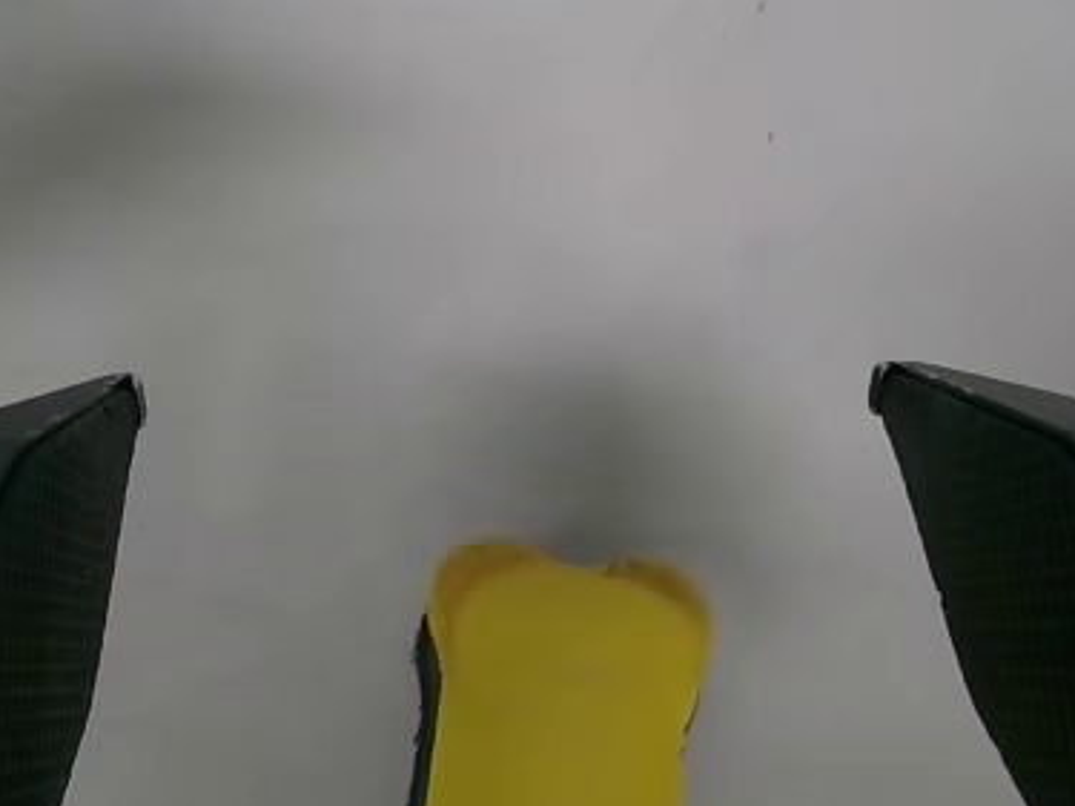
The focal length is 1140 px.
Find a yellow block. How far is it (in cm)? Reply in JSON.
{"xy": [569, 666], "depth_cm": 13.2}
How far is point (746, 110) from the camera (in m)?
0.181
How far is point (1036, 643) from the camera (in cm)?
7.8
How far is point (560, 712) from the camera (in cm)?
13.0
